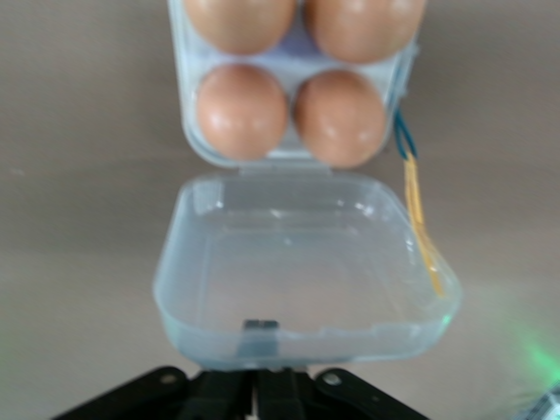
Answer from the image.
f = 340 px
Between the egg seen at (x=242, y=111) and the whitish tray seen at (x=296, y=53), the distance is 3.4cm.
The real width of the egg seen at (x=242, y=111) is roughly 3.8cm.
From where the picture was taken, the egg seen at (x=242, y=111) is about 13.2cm away.
